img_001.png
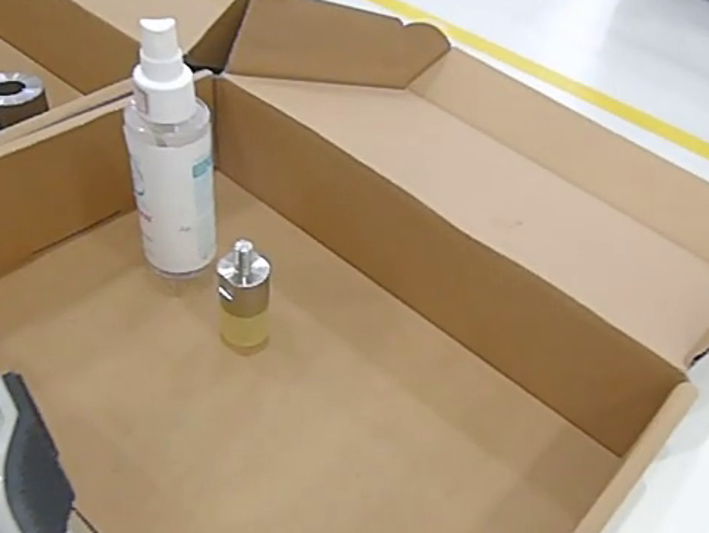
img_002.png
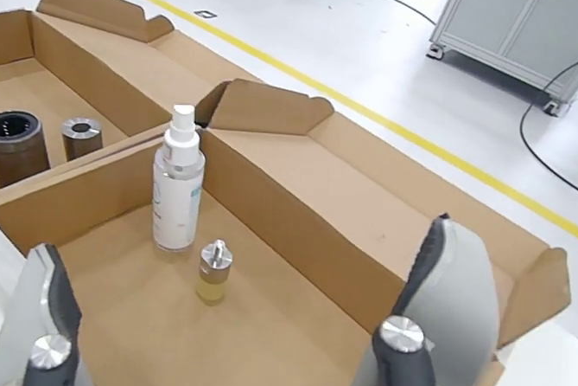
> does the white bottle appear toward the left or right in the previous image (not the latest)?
left
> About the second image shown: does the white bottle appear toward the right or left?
left
